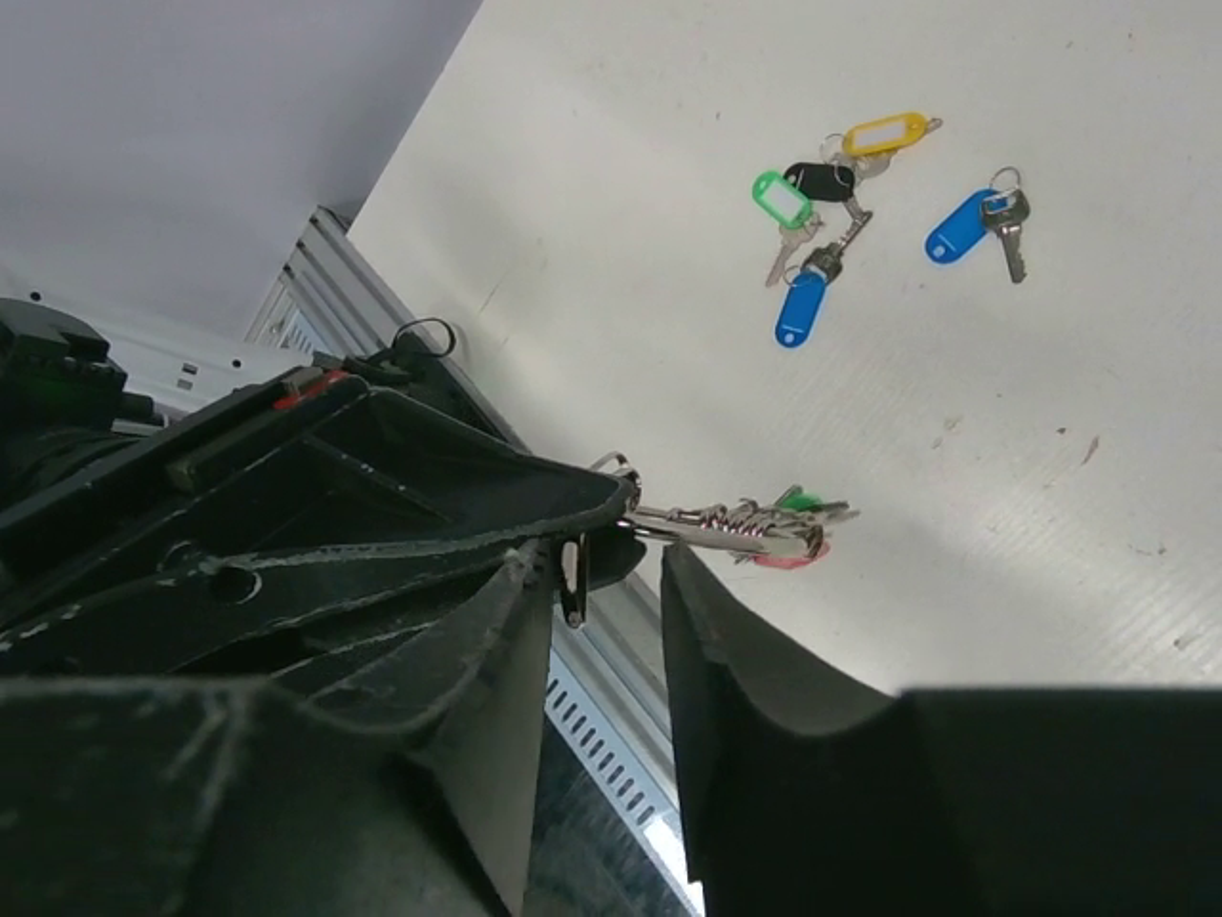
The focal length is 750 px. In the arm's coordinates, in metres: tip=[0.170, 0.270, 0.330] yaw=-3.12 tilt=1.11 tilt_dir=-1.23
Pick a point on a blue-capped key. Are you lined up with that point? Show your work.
Blue-capped key: pixel (808, 287)
Going straight down, the gripper lands at: (916, 560)
Error right in the image ~ -0.053 m
Error up in the image ~ 0.169 m
Image right, in the arm's axes = (cos(yaw), sin(yaw)) = (cos(-3.12), sin(-3.12)) = (-1.000, -0.022)
Image up, in the arm's axes = (-sin(yaw), cos(yaw)) = (0.022, -1.000)
Move = error right * image right + error up * image up = -0.053 * (-1.000, -0.022) + 0.169 * (0.022, -1.000) = (0.057, -0.168) m
Target = tip + move = (0.170, 0.270) + (0.057, -0.168) = (0.227, 0.102) m
Distance to move = sqrt(0.057**2 + (-0.168)**2) = 0.177 m
Lined up (within 0.02 m)? 0.177 >= 0.02, so no
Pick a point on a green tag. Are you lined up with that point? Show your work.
Green tag: pixel (783, 201)
Going straight down, the gripper lands at: (916, 560)
Error right in the image ~ -0.067 m
Error up in the image ~ 0.229 m
Image right, in the arm's axes = (cos(yaw), sin(yaw)) = (cos(-3.12), sin(-3.12)) = (-1.000, -0.022)
Image up, in the arm's axes = (-sin(yaw), cos(yaw)) = (0.022, -1.000)
Move = error right * image right + error up * image up = -0.067 * (-1.000, -0.022) + 0.229 * (0.022, -1.000) = (0.072, -0.228) m
Target = tip + move = (0.170, 0.270) + (0.072, -0.228) = (0.242, 0.042) m
Distance to move = sqrt(0.072**2 + (-0.228)**2) = 0.239 m
Lined up (within 0.02 m)? 0.239 >= 0.02, so no
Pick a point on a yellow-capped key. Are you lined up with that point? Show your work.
Yellow-capped key: pixel (898, 132)
Going straight down, the gripper lands at: (916, 560)
Error right in the image ~ 0.005 m, after correcting for the viewing angle (in raw pixels, the point is left of the landing spot)
Error up in the image ~ 0.254 m
Image right, in the arm's axes = (cos(yaw), sin(yaw)) = (cos(-3.12), sin(-3.12)) = (-1.000, -0.022)
Image up, in the arm's axes = (-sin(yaw), cos(yaw)) = (0.022, -1.000)
Move = error right * image right + error up * image up = 0.005 * (-1.000, -0.022) + 0.254 * (0.022, -1.000) = (0.001, -0.254) m
Target = tip + move = (0.170, 0.270) + (0.001, -0.254) = (0.171, 0.016) m
Distance to move = sqrt(0.001**2 + (-0.254)**2) = 0.254 m
Lined up (within 0.02 m)? 0.254 >= 0.02, so no
